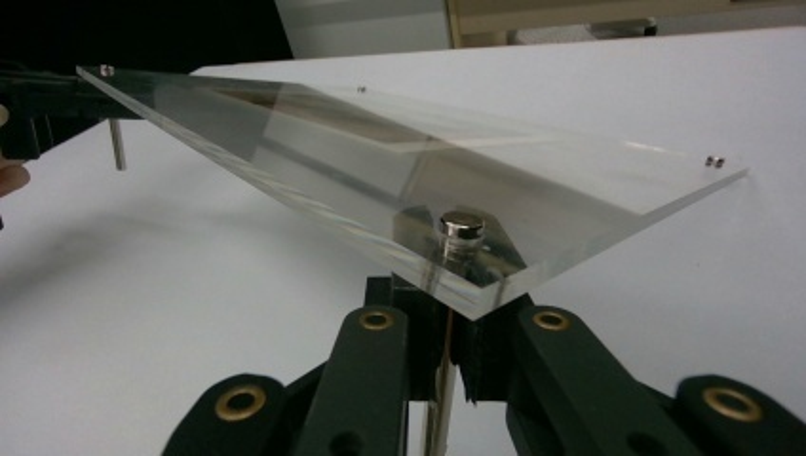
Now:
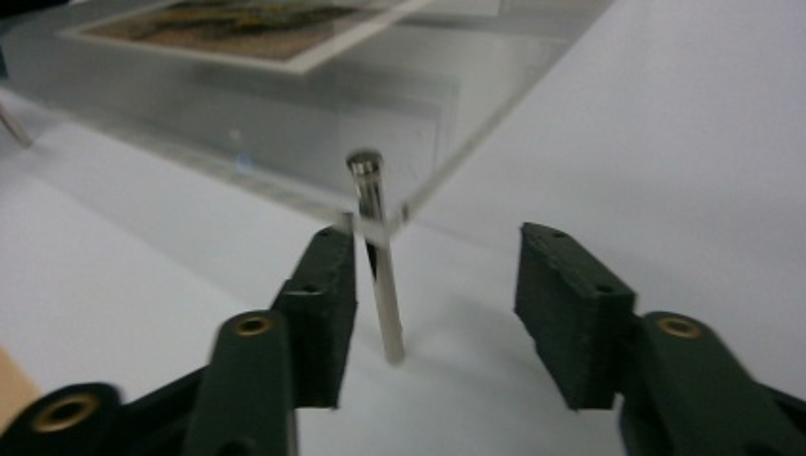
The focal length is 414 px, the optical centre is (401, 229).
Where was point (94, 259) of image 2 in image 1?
[39, 347]
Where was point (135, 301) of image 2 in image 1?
[69, 376]
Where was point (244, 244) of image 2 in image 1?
[163, 326]
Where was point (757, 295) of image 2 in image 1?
hidden
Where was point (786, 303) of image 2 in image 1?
hidden
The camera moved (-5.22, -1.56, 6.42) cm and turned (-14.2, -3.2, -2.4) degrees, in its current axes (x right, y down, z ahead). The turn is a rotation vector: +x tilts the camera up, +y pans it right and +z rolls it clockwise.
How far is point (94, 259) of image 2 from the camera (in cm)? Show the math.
Same point in image 1: (39, 347)
Lens distortion: small
Without the rotation = (39, 347) rotated by (14.2, 3.2, 2.4) degrees = (87, 225)
Shift in y = 225 - 259 = -34 px
Pixels from centre = 225 - 229 = -4 px
Depth = (focal length * move down - pixels from centre * move ahead) / shift = (414 * (-1.56) - (-4) * 6.42) / (-34) = (-645.84 - (-25.68)) / (-34) = -620.16 / (-34) = 18.2 cm
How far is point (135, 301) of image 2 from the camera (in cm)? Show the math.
Same point in image 1: (69, 376)
Lens distortion: small
Without the rotation = (69, 376) rotated by (14.2, 3.2, 2.4) degrees = (117, 252)
Shift in y = 252 - 301 = -49 px
Pixels from centre = 252 - 229 = 23 px
Depth = (focal length * move down - pixels from centre * move ahead) / shift = (414 * (-1.56) - 23 * 6.42) / (-49) = (-645.84 - 147.66) / (-49) = -793.5 / (-49) = 16.2 cm
